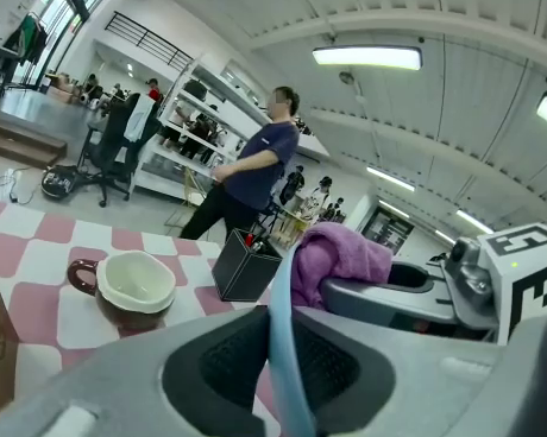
For the cloth at [339, 255] versus point [387, 166], closer to the camera is the cloth at [339, 255].
The estimated depth of point [394, 82] from the camera is 1.61 m.
The cloth at [339, 255] and point [381, 82] sit about 2.71 m from each other.
Straight-line distance, point [387, 166] to point [346, 125]: 1.60 m.
